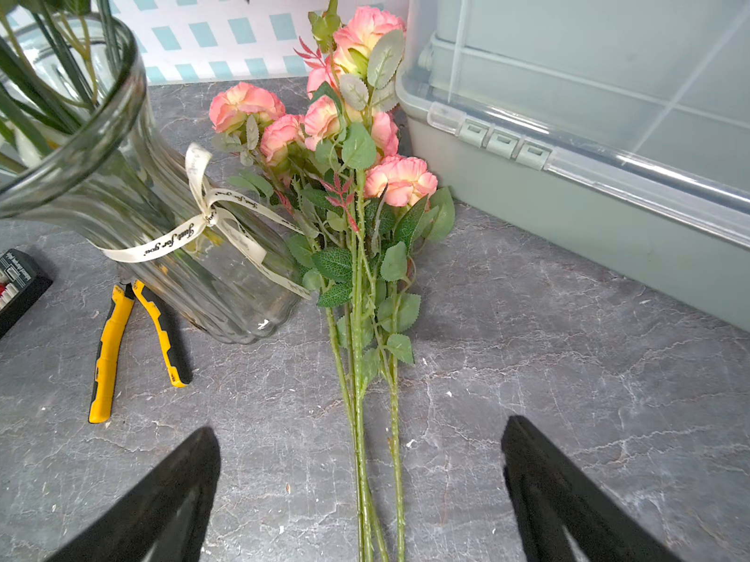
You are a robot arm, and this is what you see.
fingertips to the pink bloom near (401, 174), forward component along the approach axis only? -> 8.2 inches.
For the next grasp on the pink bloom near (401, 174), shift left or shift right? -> Right.
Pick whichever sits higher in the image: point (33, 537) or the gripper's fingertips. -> The gripper's fingertips.
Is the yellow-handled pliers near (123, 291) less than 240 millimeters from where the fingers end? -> No.
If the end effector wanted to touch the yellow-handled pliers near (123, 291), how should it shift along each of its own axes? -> Left: 9.6 inches, then down: 2.9 inches, then forward: 8.6 inches.
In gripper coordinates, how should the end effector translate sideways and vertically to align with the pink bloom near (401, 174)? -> Right: 1.4 inches, then up: 1.5 inches.
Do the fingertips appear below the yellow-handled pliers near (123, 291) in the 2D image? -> Yes.
